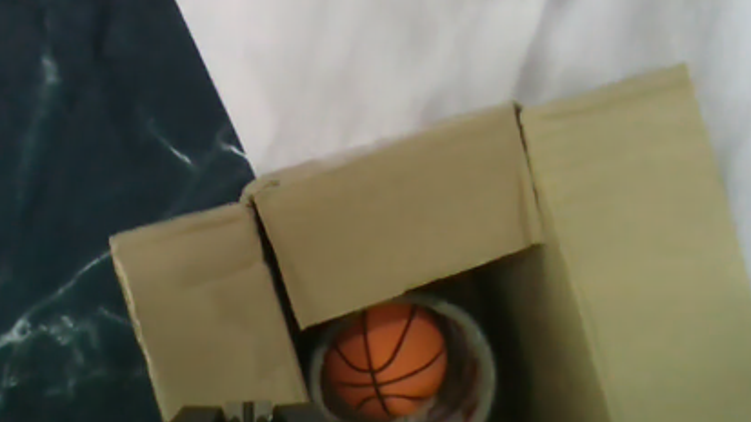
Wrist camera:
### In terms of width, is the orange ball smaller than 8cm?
yep

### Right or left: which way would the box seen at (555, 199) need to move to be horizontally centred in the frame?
left

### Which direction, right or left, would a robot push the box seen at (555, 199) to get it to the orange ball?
left

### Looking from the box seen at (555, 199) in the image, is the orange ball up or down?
down

